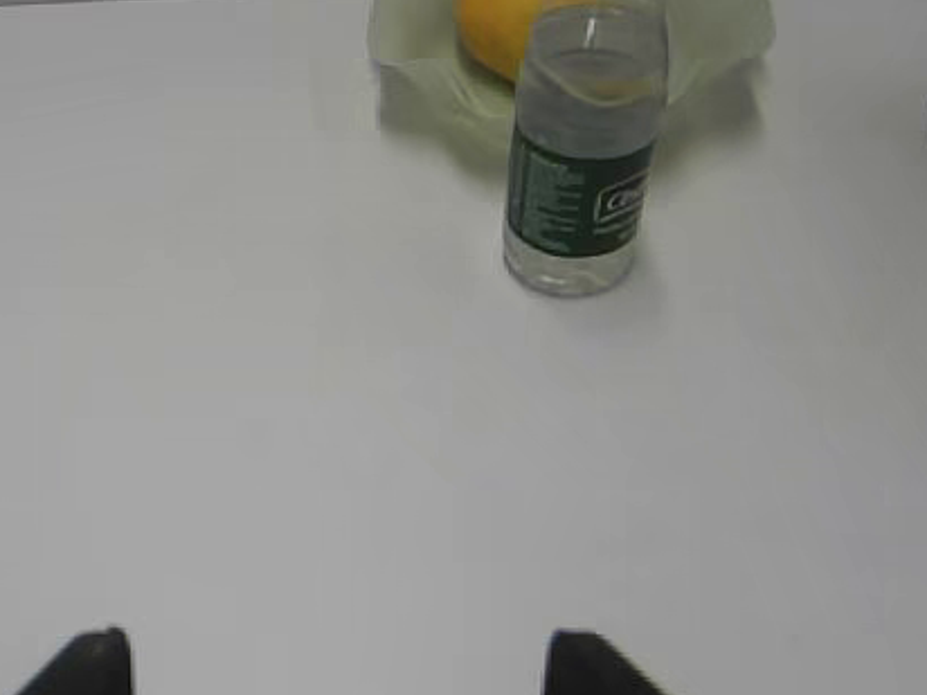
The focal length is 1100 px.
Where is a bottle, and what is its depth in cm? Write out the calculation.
Pixel: (590, 100)
Edges: (516, 96), (661, 110)
Size in pixels = sqrt((661 - 516)^2 + (110 - 96)^2) = 146 px
Physical size ≈ 5.7 cm
Distance = focal length * physical size / size in pixels = 1100 * 5.7 / 146 = 42.9 cm
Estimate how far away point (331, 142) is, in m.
0.588
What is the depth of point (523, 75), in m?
0.447
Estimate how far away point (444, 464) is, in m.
0.440
